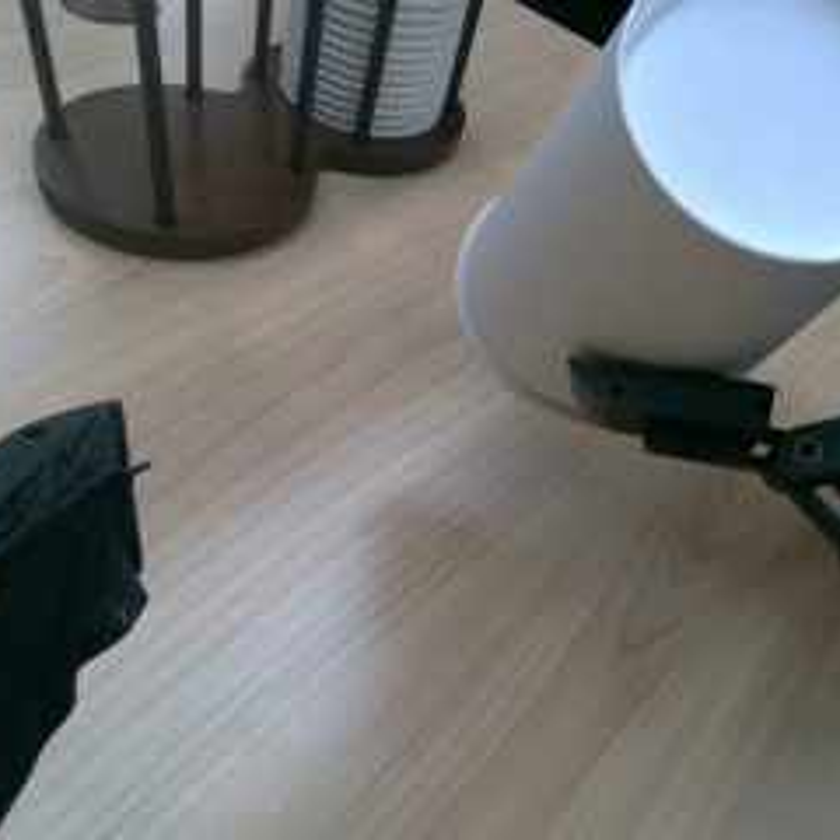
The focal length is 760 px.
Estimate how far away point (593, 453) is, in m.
0.255
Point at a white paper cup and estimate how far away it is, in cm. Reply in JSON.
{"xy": [747, 159], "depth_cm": 12.8}
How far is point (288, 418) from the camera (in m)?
0.238
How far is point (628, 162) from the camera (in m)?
0.127
